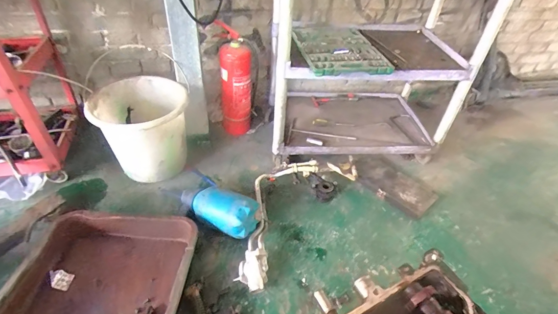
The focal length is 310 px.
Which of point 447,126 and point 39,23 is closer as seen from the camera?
point 39,23

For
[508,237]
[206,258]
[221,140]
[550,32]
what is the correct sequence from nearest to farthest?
1. [206,258]
2. [508,237]
3. [221,140]
4. [550,32]

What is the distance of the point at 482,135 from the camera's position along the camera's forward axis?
147.3 centimetres

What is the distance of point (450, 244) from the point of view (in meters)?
1.07

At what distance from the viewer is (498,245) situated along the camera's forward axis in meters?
1.08

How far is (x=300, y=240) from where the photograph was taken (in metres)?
1.05

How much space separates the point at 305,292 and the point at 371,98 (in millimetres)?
986

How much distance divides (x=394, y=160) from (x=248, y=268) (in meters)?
0.80

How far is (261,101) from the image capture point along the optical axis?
1.57 metres

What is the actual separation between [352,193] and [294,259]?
358 millimetres

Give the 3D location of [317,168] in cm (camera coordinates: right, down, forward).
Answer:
(14.3, 4.5, 115.9)

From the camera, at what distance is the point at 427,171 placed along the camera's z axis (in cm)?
132.4

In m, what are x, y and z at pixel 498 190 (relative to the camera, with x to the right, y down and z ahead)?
(0.876, 0.136, 1.245)

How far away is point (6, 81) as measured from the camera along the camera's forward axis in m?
0.84

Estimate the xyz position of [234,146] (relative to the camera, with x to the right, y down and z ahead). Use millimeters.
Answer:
(-199, -45, 1392)

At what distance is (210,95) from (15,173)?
2.545 ft

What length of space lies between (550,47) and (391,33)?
111.4 cm

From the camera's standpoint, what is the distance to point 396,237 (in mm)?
1079

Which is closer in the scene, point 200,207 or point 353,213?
point 200,207

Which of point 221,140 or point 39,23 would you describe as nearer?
point 39,23

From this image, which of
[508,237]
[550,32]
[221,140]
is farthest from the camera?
[550,32]

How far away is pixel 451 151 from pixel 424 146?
0.776ft

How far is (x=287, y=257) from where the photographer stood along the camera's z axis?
3.299ft
